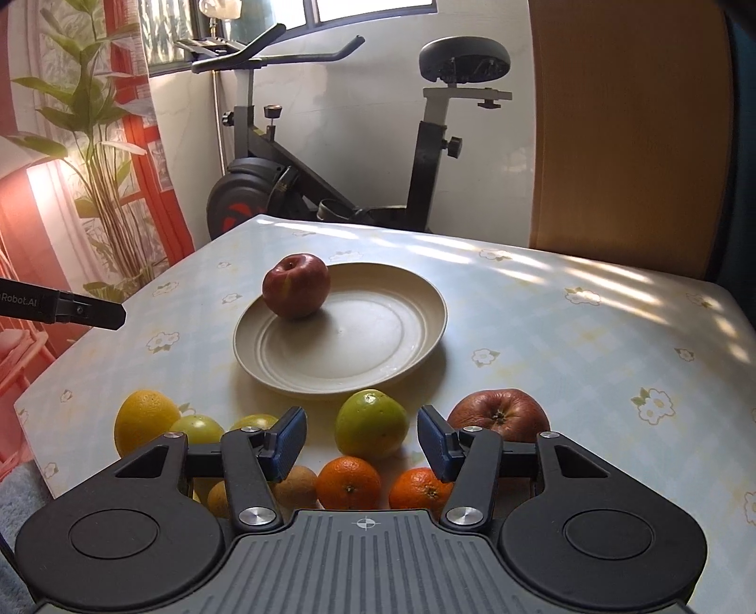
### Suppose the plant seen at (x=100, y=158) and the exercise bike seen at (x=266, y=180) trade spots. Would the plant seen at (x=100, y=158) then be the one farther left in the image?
no

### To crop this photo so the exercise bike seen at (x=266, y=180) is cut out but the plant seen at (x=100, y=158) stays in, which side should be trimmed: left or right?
right

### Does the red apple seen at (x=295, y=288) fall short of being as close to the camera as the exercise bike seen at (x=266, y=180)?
no

